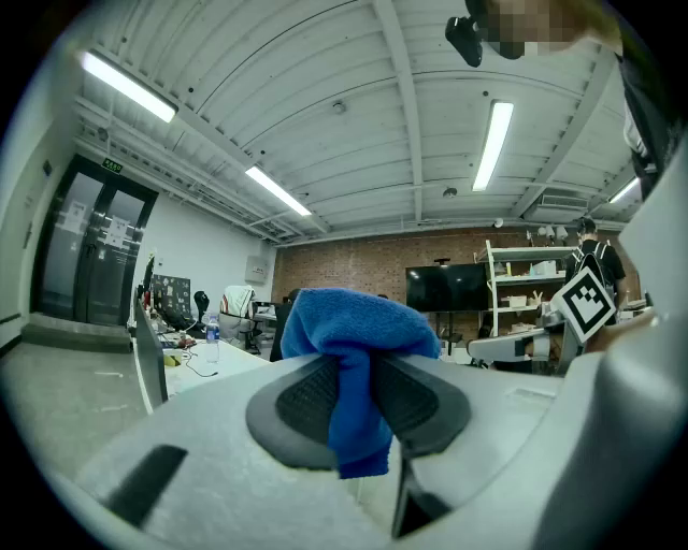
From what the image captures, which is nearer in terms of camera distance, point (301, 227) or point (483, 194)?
point (483, 194)

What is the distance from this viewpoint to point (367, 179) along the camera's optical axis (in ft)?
7.275

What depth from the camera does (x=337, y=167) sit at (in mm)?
1990

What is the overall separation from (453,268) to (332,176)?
2.306m

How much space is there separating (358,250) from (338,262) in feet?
1.652

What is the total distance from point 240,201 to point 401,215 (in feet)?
10.013

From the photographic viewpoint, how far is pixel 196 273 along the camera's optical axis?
7.827 ft

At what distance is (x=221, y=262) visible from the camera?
113.52 inches

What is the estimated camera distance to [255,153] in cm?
165.8

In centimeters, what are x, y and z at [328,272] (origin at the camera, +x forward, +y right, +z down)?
(349.2, -43.1, 0.7)

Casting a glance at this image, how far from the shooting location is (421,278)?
96.39 inches

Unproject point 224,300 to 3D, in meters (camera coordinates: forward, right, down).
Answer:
(1.732, -1.550, 0.354)

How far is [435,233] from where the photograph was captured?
9.480 ft

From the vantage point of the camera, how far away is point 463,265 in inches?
88.93

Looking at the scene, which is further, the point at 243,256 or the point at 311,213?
the point at 243,256

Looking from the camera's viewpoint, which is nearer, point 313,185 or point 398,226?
point 313,185

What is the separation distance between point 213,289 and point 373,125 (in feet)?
12.248
